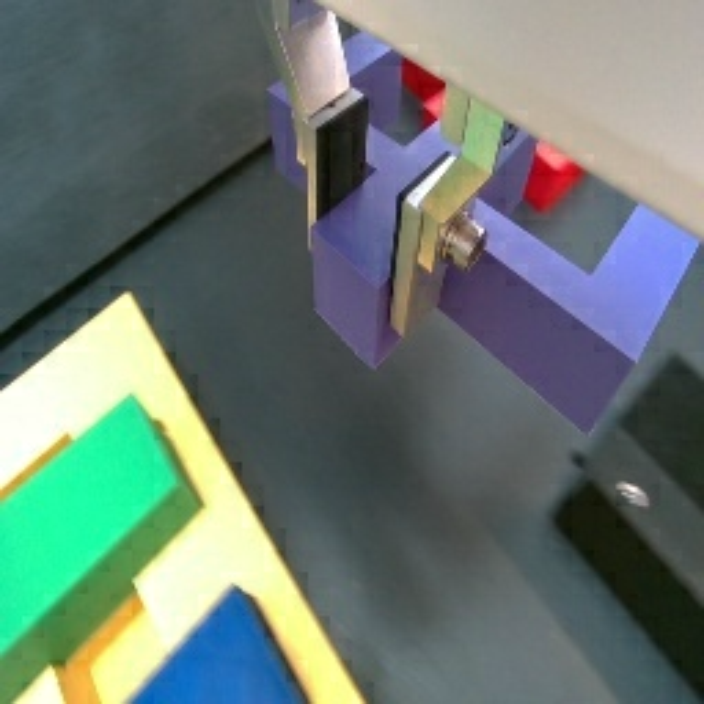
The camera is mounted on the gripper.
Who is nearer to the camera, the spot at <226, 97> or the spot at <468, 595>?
the spot at <468, 595>
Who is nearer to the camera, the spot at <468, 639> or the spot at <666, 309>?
the spot at <468, 639>
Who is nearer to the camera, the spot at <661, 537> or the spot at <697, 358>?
the spot at <661, 537>
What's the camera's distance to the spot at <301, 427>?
0.247 m
